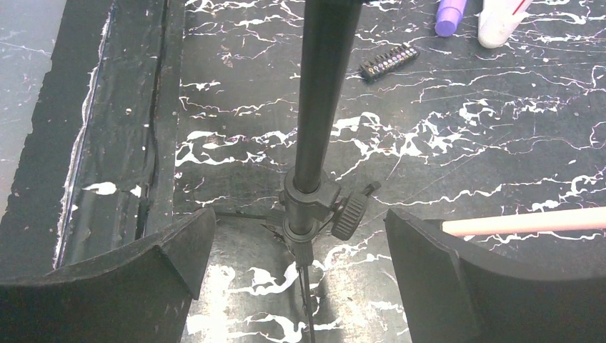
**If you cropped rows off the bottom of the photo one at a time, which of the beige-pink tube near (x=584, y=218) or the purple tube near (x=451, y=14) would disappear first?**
The beige-pink tube.

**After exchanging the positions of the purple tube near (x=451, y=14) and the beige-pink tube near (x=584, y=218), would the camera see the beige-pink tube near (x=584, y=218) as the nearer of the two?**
No.

